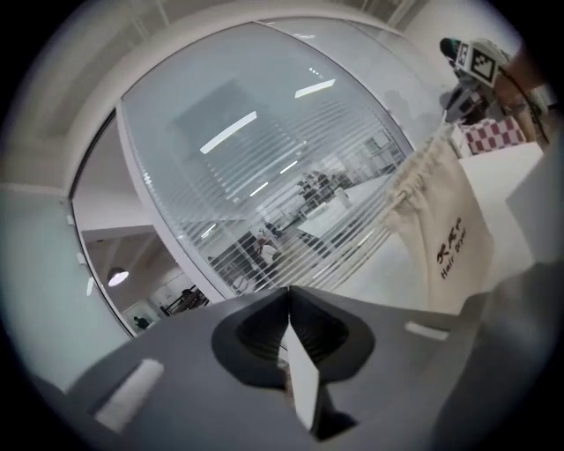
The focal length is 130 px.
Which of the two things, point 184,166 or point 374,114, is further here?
point 374,114

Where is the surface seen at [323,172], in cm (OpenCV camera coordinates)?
(13.7, -17.8, 42.0)

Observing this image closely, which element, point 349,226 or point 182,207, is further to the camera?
point 349,226

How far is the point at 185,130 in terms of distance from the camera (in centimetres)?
33.5

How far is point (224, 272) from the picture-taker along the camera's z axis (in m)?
0.408

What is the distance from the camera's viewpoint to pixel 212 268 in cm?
40.3

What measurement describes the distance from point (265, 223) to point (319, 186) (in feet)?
0.700

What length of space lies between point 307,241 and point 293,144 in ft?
1.061

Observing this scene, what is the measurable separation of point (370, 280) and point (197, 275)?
59.2cm

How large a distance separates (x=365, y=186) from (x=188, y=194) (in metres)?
0.620

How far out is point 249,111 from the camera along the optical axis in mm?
365

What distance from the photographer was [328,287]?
0.446m

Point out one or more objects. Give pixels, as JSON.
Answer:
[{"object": "bag", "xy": [445, 233]}]

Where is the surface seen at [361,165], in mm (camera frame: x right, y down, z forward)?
(298, -227, 437)

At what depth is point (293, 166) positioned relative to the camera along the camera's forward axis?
0.404 metres

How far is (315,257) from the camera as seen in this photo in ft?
1.426

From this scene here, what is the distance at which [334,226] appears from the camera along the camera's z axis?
438 millimetres
